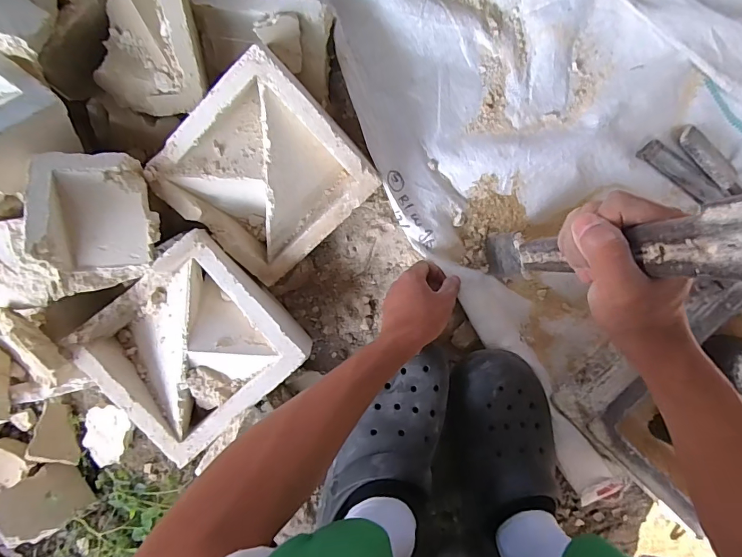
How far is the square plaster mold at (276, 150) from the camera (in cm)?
51.5
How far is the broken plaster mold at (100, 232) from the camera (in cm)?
43.7
